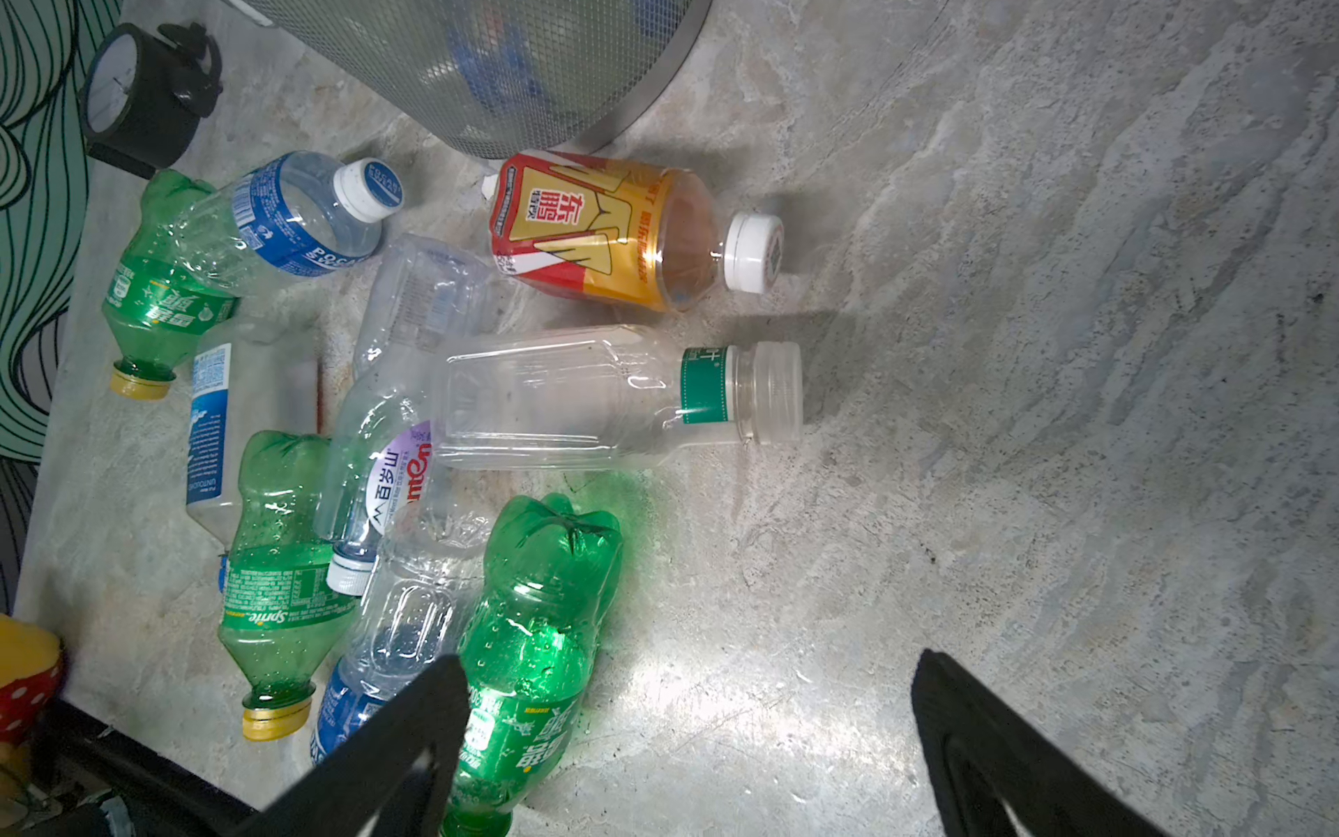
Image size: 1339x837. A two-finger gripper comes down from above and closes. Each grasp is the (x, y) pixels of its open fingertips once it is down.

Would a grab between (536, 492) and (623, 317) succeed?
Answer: Yes

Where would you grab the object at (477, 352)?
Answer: [[625, 493], [628, 316]]

